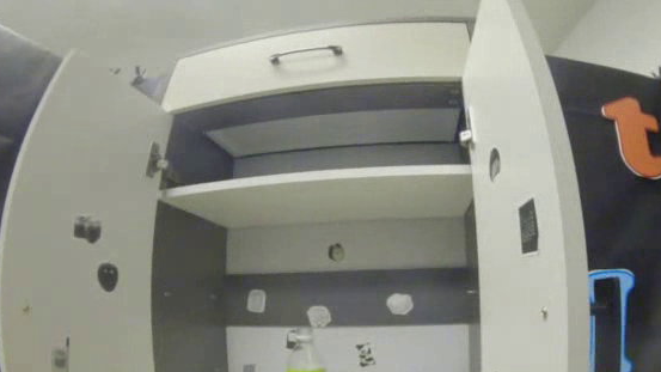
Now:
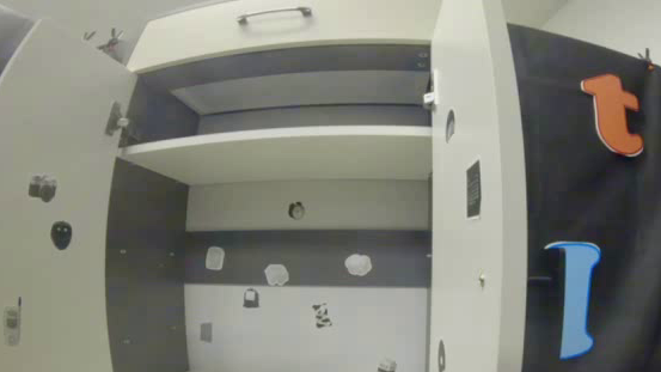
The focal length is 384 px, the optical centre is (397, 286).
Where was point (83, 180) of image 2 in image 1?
[126, 221]
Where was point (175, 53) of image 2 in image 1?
[209, 93]
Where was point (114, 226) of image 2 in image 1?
[158, 269]
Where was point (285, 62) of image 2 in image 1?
[319, 104]
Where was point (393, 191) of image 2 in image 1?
[431, 230]
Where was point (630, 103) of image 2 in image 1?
[650, 124]
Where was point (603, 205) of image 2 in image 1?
[634, 229]
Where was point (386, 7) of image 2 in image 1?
[413, 46]
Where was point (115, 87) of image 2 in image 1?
[152, 127]
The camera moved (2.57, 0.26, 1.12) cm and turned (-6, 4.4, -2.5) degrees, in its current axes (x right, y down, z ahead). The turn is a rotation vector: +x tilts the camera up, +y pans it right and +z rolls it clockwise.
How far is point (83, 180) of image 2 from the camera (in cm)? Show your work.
In image 1: (126, 221)
Lens distortion: too large to triangulate
Depth by eye ≈ 38.0 cm
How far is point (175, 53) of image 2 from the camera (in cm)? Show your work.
In image 1: (209, 93)
Lens distortion: too large to triangulate
Depth by eye ≈ 43.4 cm
